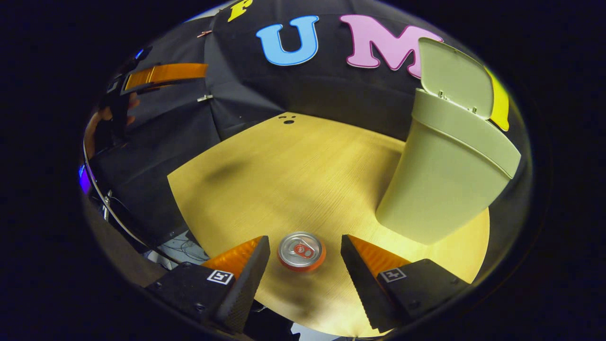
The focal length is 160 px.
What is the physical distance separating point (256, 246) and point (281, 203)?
0.222 m

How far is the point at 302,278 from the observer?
0.200 meters

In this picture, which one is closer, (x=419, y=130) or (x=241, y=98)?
(x=419, y=130)

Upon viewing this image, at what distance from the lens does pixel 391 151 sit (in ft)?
1.573

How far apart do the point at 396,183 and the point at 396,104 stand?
41.4cm

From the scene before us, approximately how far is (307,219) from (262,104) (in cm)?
79.4

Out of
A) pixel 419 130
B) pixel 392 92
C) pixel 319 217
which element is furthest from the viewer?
pixel 392 92

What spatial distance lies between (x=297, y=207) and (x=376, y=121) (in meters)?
0.518

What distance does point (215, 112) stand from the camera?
711mm

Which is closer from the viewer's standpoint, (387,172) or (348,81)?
(387,172)

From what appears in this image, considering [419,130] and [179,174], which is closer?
[419,130]

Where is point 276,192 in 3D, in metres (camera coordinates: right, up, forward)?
(-0.066, -0.047, 0.370)

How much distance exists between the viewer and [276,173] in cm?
43.0

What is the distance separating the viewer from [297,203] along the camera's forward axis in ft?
1.109

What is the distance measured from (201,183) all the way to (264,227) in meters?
0.287

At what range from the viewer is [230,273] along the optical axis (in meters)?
0.066

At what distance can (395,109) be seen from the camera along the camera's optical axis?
1.436ft

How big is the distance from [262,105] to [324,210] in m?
0.785

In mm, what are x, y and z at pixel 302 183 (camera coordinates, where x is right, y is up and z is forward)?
(-2, -22, 392)

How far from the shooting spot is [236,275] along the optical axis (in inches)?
2.77

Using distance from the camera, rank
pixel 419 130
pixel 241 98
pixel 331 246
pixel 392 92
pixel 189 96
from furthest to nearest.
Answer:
pixel 241 98 > pixel 189 96 > pixel 392 92 > pixel 331 246 > pixel 419 130

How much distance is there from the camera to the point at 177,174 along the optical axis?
45.6 cm

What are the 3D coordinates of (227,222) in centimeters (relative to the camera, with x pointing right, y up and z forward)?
(-17.3, -12.2, 29.8)
